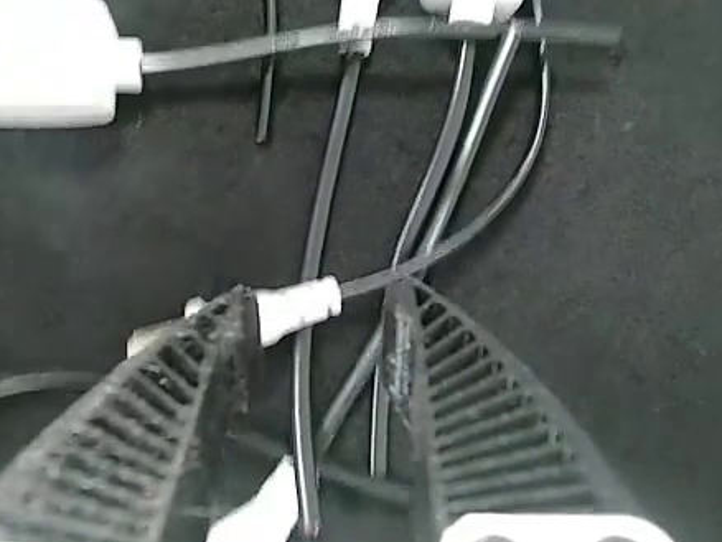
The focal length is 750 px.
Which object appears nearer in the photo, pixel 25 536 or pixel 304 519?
pixel 25 536

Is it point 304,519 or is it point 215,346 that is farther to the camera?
point 304,519

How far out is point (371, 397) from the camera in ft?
0.646

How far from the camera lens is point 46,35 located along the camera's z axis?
18.1 centimetres

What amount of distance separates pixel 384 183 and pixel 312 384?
0.057 meters

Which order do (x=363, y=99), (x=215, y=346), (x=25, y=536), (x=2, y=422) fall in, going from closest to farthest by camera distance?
(x=25, y=536)
(x=215, y=346)
(x=2, y=422)
(x=363, y=99)

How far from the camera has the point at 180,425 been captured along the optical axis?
100mm

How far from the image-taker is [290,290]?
18.8 centimetres

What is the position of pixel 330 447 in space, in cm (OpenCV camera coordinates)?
(-0.8, 4.5, 19.5)

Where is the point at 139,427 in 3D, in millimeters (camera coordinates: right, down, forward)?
(-29, 20, 98)

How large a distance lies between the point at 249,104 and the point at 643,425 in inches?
5.30

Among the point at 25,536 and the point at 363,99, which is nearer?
the point at 25,536

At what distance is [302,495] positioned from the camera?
19.0 cm

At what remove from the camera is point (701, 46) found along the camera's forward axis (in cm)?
22.0

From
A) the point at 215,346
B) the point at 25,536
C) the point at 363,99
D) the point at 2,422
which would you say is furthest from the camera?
the point at 363,99

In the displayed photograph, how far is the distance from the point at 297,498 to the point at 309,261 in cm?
5.9

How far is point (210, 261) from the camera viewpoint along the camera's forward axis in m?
0.197

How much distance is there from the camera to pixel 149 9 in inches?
8.02

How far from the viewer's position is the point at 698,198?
0.699 ft

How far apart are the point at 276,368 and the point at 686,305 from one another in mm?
111

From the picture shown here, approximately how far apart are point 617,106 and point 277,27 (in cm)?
9.9

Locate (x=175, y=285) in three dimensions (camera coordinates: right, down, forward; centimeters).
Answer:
(-4.9, 0.4, 19.5)

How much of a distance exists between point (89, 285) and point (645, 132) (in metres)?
0.158
